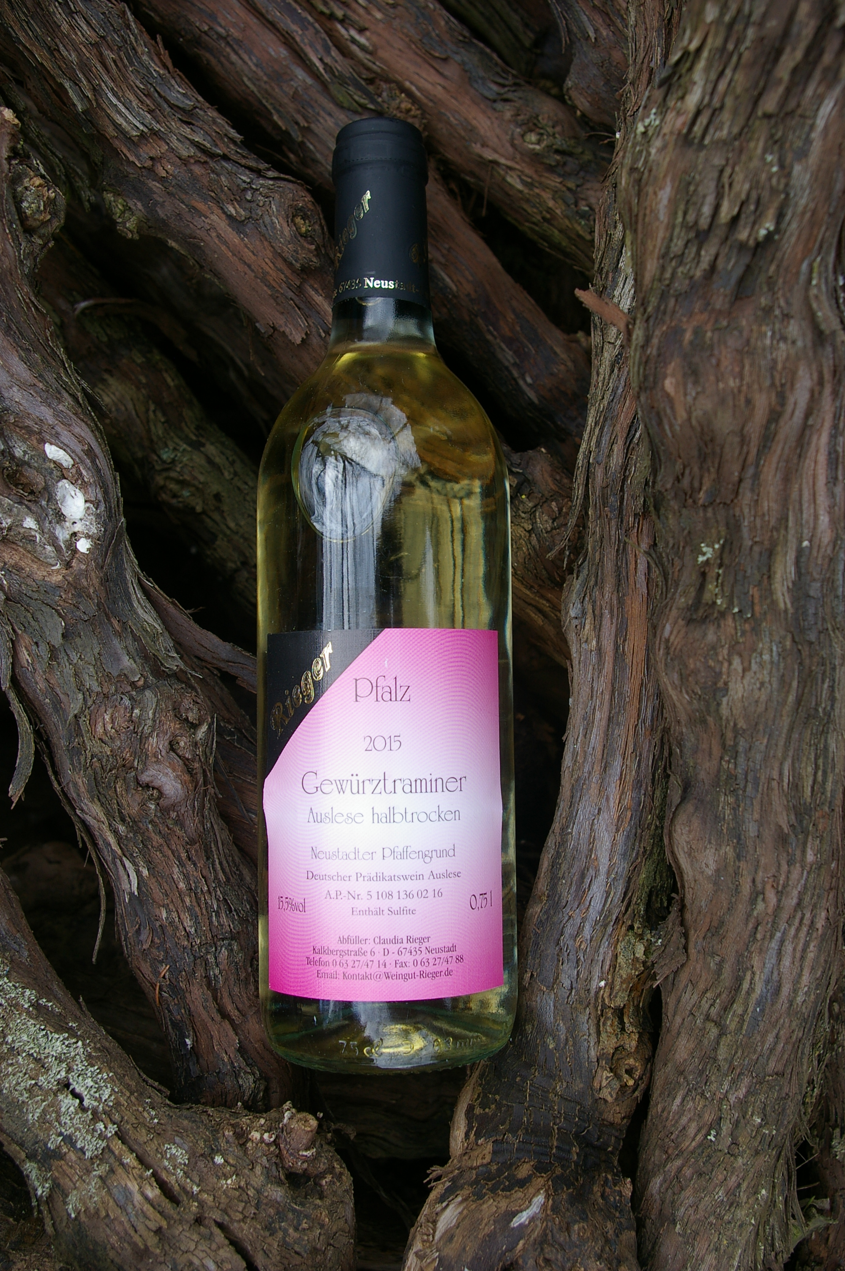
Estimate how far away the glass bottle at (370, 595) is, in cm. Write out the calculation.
Edge pixels: (387, 118), (387, 1072)
Actual span ≈ 29.1 cm
Apparent span = 1072 - 118 = 954 px
Focal length ≈ 1270 px
Depth = focal length · actual span / apparent span = 1270 · 29.1 / 954 = 38.7 cm
